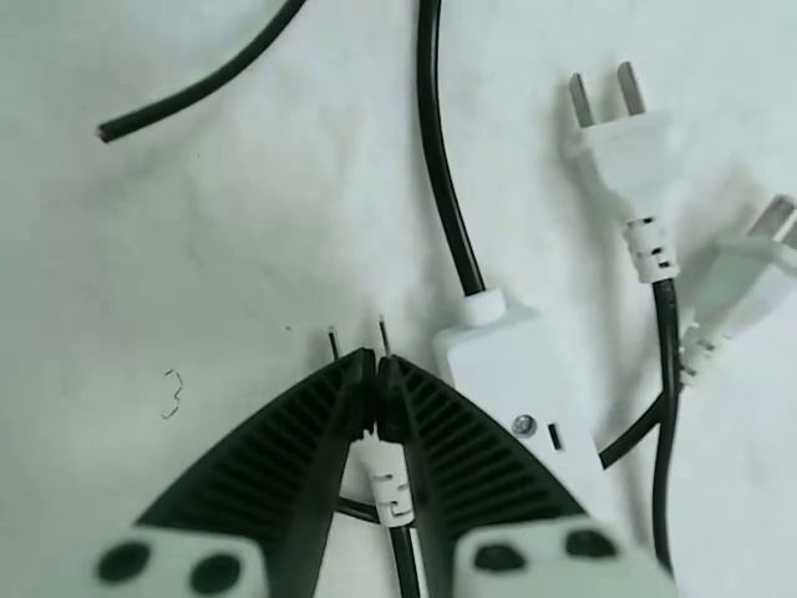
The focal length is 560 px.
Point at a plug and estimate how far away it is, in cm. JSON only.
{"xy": [751, 279], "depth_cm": 13.8}
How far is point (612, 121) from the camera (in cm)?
13.7
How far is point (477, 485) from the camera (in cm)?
9.1
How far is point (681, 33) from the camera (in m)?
0.145
